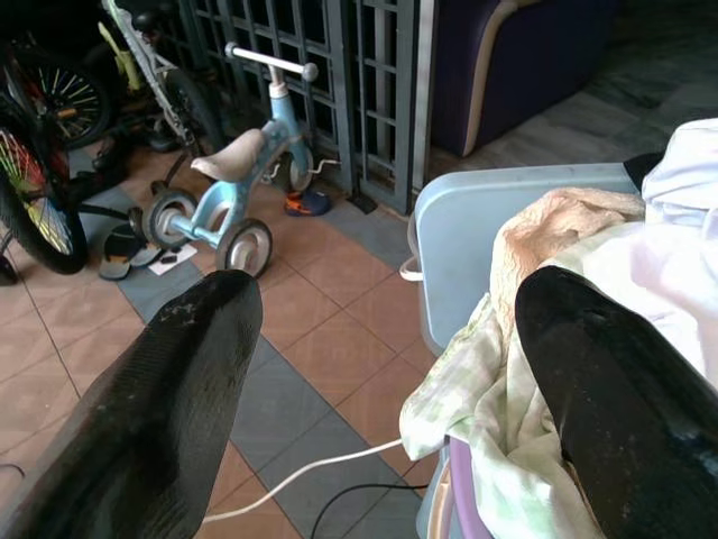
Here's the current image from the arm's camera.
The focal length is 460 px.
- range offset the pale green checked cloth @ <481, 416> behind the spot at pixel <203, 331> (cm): 17.8
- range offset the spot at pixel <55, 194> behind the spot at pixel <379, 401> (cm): 20.6
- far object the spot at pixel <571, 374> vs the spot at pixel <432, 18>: spot at pixel <432, 18>
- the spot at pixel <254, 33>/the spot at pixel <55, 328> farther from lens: spot at pixel <254, 33>
